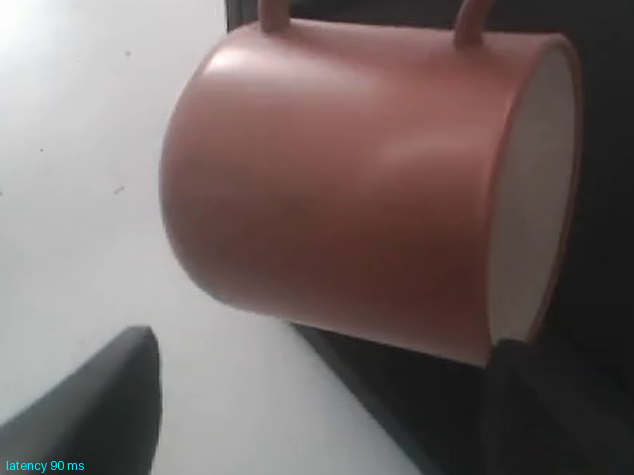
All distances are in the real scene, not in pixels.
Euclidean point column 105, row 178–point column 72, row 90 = 93 mm
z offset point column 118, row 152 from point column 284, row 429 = 111 mm
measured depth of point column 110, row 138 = 476 mm
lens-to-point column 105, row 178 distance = 456 mm
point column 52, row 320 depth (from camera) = 397 mm
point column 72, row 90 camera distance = 505 mm
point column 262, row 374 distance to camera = 372 mm
